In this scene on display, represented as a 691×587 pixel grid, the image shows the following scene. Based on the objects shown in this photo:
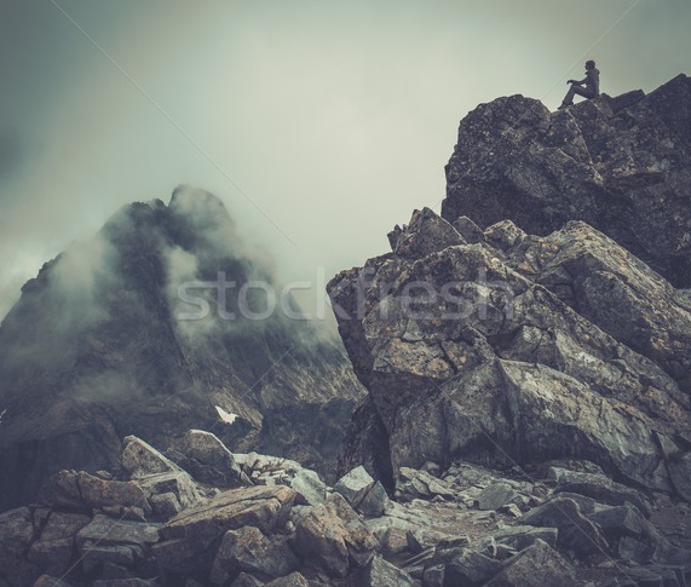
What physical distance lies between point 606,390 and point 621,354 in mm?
3278

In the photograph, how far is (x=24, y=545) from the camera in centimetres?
1650

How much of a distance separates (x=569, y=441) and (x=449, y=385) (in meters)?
7.37

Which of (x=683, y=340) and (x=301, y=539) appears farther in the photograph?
(x=683, y=340)

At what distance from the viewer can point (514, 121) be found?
45396mm

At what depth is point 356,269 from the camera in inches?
1688

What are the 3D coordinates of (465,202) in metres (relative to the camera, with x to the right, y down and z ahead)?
(11.62, -8.79, 45.74)

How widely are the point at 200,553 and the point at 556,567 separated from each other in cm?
1103

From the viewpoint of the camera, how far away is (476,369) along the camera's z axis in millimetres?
29583

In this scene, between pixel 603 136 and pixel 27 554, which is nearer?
pixel 27 554

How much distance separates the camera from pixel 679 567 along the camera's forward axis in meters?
13.9

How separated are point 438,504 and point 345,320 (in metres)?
21.0

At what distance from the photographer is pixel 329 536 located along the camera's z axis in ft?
49.8

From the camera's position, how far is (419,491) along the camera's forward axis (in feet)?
77.6

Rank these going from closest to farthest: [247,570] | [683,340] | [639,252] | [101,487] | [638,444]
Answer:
[247,570]
[101,487]
[638,444]
[683,340]
[639,252]

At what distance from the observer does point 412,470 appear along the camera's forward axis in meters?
26.2

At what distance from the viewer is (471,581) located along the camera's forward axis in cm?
1351

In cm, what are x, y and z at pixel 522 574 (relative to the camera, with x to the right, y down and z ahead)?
(488, 775, 1298)

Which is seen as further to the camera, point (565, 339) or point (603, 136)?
point (603, 136)

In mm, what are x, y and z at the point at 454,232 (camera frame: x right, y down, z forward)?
(8954, -4963, 38748)

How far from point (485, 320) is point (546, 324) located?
152 inches

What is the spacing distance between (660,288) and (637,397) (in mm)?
10106

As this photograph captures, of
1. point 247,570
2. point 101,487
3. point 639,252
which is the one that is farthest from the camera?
point 639,252
